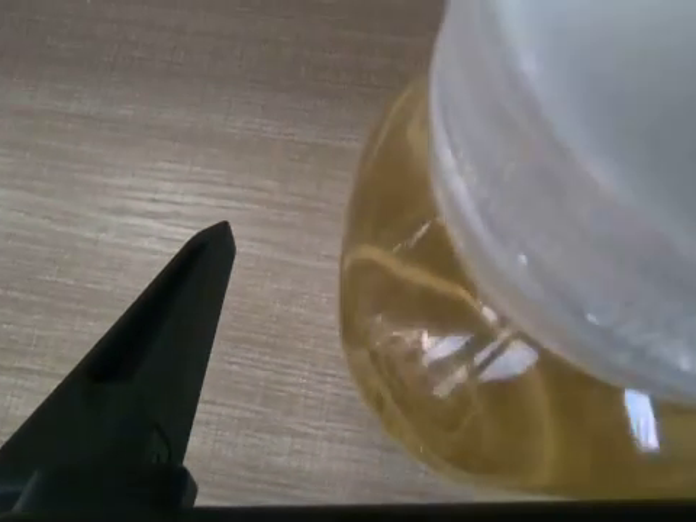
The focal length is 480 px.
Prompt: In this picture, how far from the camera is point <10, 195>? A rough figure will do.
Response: approximately 18 centimeters

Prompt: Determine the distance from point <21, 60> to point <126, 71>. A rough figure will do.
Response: approximately 4 centimeters

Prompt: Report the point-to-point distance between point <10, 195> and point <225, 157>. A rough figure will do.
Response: approximately 8 centimeters

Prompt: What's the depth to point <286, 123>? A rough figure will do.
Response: approximately 18 centimeters

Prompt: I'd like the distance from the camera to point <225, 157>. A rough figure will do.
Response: approximately 18 centimeters

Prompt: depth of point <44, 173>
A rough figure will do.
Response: approximately 18 centimeters

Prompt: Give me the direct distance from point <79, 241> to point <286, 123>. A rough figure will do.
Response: approximately 9 centimeters

